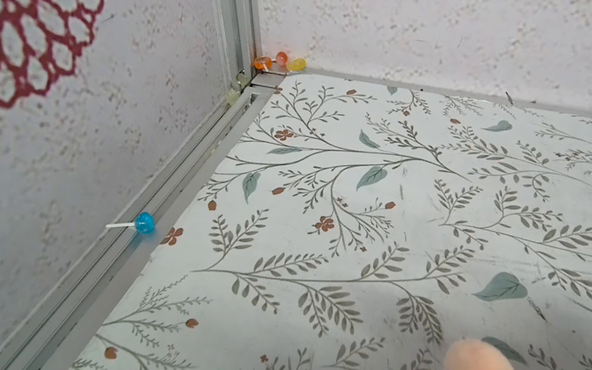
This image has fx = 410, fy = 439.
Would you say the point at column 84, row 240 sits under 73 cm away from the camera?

Yes.

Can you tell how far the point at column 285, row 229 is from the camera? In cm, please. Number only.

28.2

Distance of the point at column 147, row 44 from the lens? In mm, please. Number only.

344

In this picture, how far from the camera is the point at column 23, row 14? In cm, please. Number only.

24.8

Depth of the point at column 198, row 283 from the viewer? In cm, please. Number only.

25.5

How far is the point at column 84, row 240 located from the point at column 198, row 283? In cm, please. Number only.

12.7

